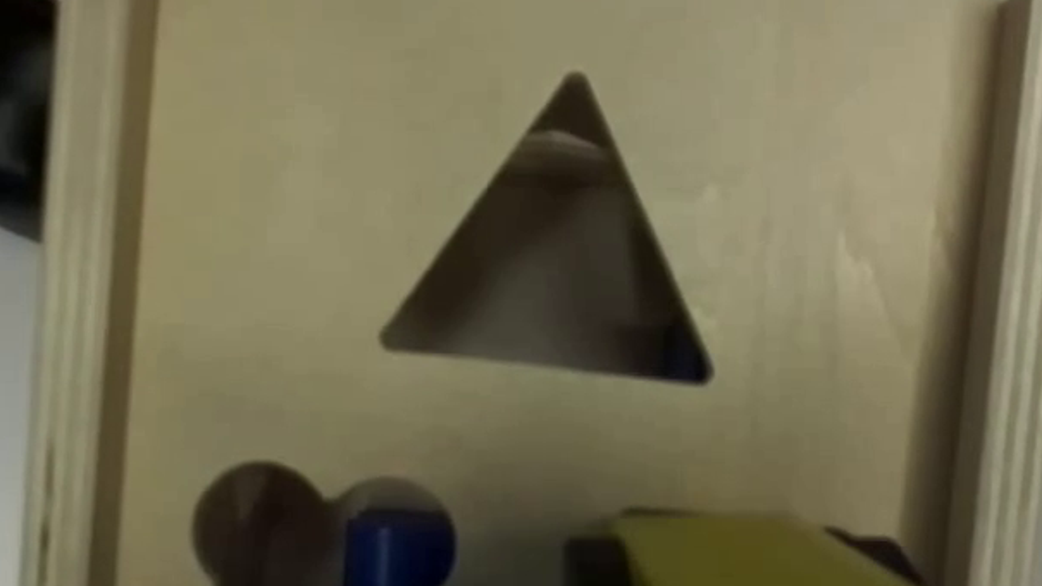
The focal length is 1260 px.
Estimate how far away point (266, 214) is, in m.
0.178
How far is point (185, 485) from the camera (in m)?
0.180
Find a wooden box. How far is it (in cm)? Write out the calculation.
Pixel: (307, 69)
Endpoints: (35, 408), (1040, 477)
Size in pixels = √((1040 − 35)² + (477 − 408)²) = 1007 px
Actual size ≈ 14.2 cm
Distance from the camera = focal length × actual size / size in pixels = 1260 × 14.2 / 1007 = 17.8 cm
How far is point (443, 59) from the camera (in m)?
0.177
